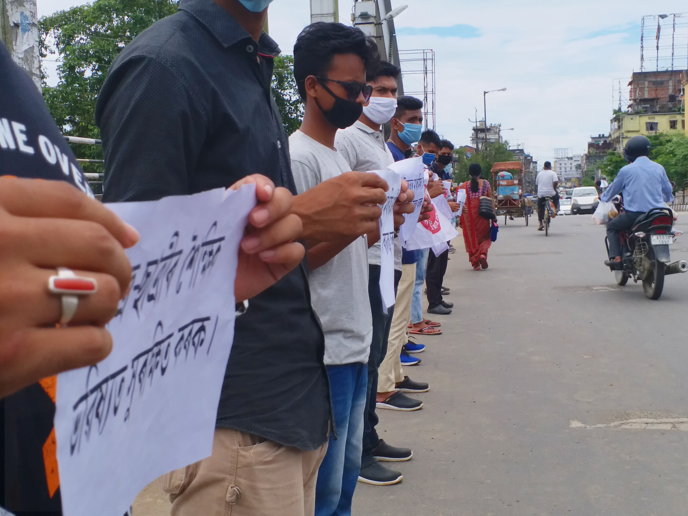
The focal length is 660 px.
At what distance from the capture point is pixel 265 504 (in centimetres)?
153

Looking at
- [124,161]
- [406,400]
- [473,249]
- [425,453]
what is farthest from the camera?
[473,249]

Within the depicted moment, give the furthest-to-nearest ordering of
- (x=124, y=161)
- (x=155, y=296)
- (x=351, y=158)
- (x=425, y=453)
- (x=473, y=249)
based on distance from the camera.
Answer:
1. (x=473, y=249)
2. (x=425, y=453)
3. (x=351, y=158)
4. (x=124, y=161)
5. (x=155, y=296)

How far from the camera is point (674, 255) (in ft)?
36.4

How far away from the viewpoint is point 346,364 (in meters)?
2.17

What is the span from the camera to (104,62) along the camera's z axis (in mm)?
27562

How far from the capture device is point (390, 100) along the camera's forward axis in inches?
149

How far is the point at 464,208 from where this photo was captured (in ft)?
34.2

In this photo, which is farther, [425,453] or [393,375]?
[393,375]

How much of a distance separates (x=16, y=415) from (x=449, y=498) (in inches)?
109

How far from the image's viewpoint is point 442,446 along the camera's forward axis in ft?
12.7

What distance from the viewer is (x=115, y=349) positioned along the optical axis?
835 millimetres

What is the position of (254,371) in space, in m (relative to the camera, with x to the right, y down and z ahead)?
(-0.20, 0.25, 1.48)

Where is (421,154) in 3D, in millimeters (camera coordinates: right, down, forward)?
(670, -887, 5668)

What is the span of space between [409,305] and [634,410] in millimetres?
1644

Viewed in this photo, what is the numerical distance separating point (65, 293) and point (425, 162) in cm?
598

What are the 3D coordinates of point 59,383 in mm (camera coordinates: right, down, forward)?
(-320, 141, 741)

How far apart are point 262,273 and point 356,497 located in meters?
2.42

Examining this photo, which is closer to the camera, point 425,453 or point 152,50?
point 152,50

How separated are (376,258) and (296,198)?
161 cm

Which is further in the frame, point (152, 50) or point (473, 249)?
point (473, 249)

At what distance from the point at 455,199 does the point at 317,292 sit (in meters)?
7.50

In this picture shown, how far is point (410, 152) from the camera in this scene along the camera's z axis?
590 cm
